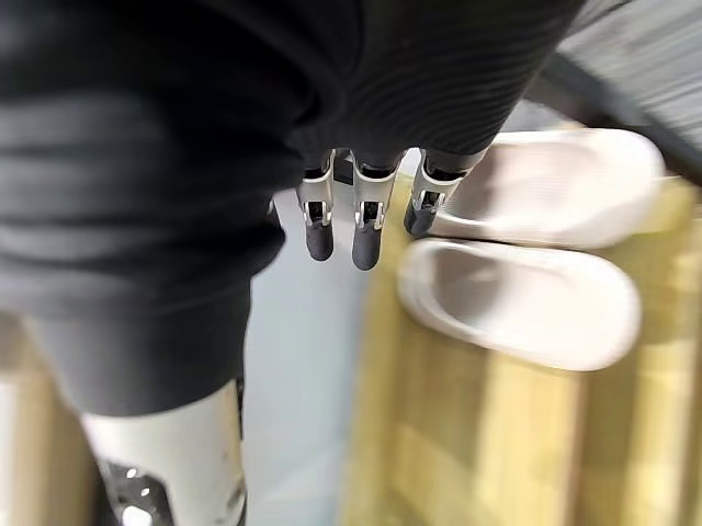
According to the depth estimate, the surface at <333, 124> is 6.5 centimetres from the camera.
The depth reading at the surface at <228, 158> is 4.6 centimetres.
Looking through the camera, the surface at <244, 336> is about 6.4 centimetres away.
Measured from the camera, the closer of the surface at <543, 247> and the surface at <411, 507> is the surface at <543, 247>.
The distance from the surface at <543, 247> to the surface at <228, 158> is 29.3 centimetres.
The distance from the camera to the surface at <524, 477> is 29.6 centimetres.
